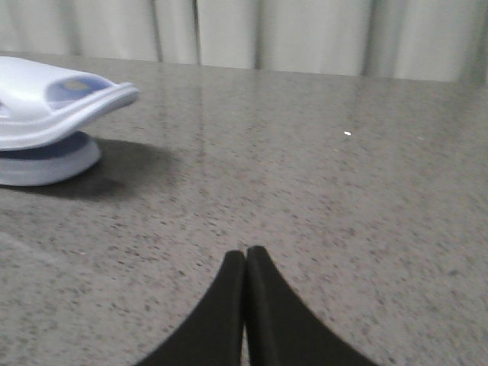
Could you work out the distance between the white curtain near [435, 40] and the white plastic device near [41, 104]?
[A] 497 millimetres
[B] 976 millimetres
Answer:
[A] 497 millimetres
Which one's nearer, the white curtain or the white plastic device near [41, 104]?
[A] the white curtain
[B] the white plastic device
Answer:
[B] the white plastic device
